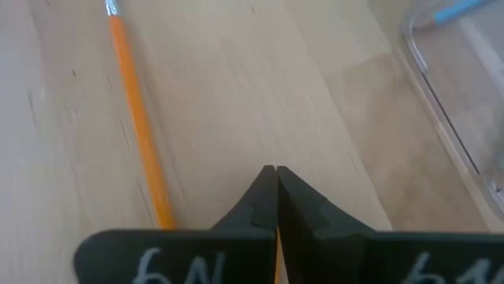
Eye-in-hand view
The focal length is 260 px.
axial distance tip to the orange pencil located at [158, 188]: 1 cm
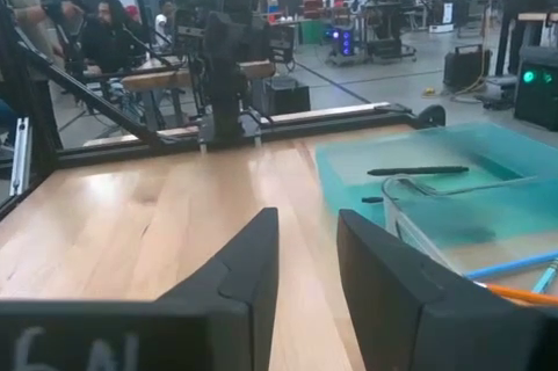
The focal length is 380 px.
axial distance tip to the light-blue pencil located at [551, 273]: 18 cm
